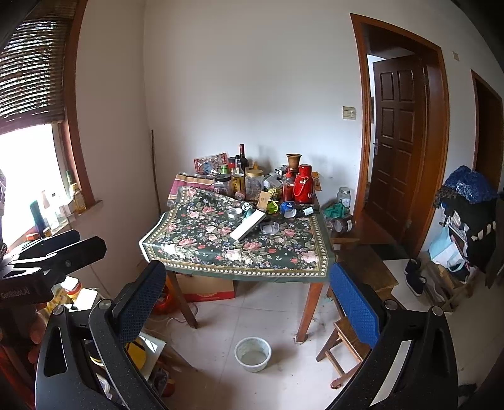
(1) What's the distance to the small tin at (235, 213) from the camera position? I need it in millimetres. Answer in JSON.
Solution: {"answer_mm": 910}
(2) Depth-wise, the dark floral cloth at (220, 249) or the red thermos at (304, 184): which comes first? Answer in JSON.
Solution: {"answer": "dark floral cloth"}
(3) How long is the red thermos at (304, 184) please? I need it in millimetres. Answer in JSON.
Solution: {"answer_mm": 192}
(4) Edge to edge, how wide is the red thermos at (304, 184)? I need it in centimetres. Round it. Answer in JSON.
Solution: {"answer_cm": 9}
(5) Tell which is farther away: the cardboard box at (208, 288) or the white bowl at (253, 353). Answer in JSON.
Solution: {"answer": "cardboard box"}
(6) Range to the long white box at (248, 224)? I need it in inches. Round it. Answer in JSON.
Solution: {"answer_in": 29}
